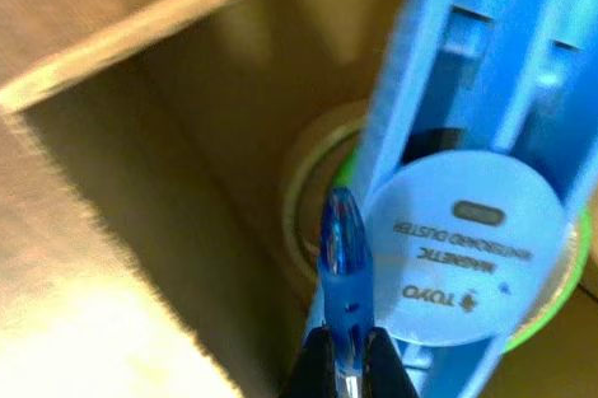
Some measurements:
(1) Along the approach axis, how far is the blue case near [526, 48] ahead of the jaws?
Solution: 26 millimetres
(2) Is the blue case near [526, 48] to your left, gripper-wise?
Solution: no
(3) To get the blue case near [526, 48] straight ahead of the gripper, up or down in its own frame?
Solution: up
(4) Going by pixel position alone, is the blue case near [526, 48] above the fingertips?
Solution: yes
